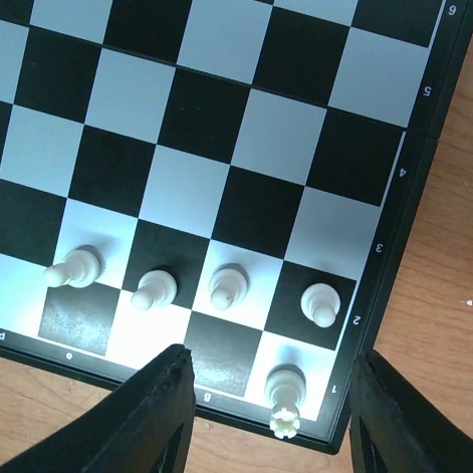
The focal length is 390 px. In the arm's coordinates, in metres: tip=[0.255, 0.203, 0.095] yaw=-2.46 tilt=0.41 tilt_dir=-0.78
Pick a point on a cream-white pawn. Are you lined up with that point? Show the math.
Cream-white pawn: at (321, 299)
Spot straight below the gripper: (286, 294)
Error right in the picture: about 0.015 m
Error up in the picture: about 0.001 m
Picture right, in the arm's axes = (cos(yaw), sin(yaw)) = (cos(-2.46), sin(-2.46)) = (-0.777, -0.630)
Picture up, in the arm's axes = (-sin(yaw), cos(yaw)) = (0.630, -0.777)
Move = error right * picture right + error up * picture up = 0.015 * (-0.777, -0.630) + 0.001 * (0.630, -0.777) = (-0.011, -0.010) m
Goal = tip + move = (0.255, 0.203) + (-0.011, -0.010) = (0.244, 0.193) m
Distance to move = sqrt((-0.011)^2 + (-0.010)^2) = 0.015 m
Lined up (within 0.02 m)? 0.015 < 0.02, so yes
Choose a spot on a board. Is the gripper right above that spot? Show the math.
Board: at (187, 134)
Spot straight below the gripper: (286, 294)
Error right in the picture: about -0.040 m
Error up in the picture: about 0.068 m
Picture right, in the arm's axes = (cos(yaw), sin(yaw)) = (cos(-2.46), sin(-2.46)) = (-0.777, -0.630)
Picture up, in the arm's axes = (-sin(yaw), cos(yaw)) = (0.630, -0.777)
Move = error right * picture right + error up * picture up = -0.040 * (-0.777, -0.630) + 0.068 * (0.630, -0.777) = (0.074, -0.028) m
Goal = tip + move = (0.255, 0.203) + (0.074, -0.028) = (0.329, 0.175) m
Distance to move = sqrt(0.074^2 + (-0.028)^2) = 0.079 m
Lined up (within 0.02 m)? 0.079 >= 0.02, so no
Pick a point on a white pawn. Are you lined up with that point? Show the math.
White pawn: at (77, 271)
Spot straight below the gripper: (286, 294)
Error right in the picture: about -0.084 m
Error up in the picture: about 0.013 m
Picture right, in the arm's axes = (cos(yaw), sin(yaw)) = (cos(-2.46), sin(-2.46)) = (-0.777, -0.630)
Picture up, in the arm's axes = (-sin(yaw), cos(yaw)) = (0.630, -0.777)
Move = error right * picture right + error up * picture up = -0.084 * (-0.777, -0.630) + 0.013 * (0.630, -0.777) = (0.073, 0.043) m
Goal = tip + move = (0.255, 0.203) + (0.073, 0.043) = (0.328, 0.246) m
Distance to move = sqrt(0.073^2 + 0.043^2) = 0.085 m
Lined up (within 0.02 m)? 0.085 >= 0.02, so no
